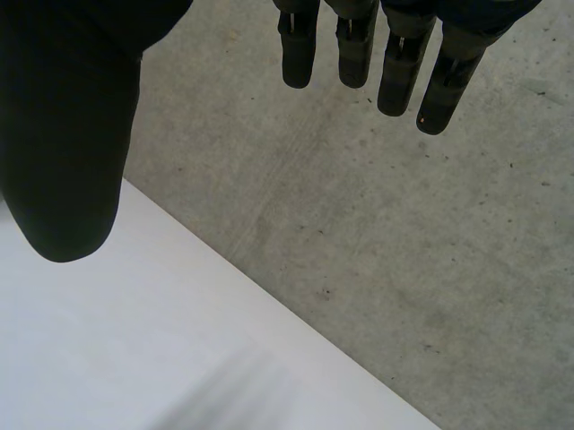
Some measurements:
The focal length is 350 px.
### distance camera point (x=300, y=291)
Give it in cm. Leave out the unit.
71.0

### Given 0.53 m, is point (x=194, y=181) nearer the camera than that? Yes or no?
no

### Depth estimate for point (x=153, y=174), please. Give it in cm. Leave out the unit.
82.5

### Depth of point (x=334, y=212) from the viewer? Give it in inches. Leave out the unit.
26.9

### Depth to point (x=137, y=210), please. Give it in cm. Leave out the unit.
72.6

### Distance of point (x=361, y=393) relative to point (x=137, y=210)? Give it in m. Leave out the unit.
0.545

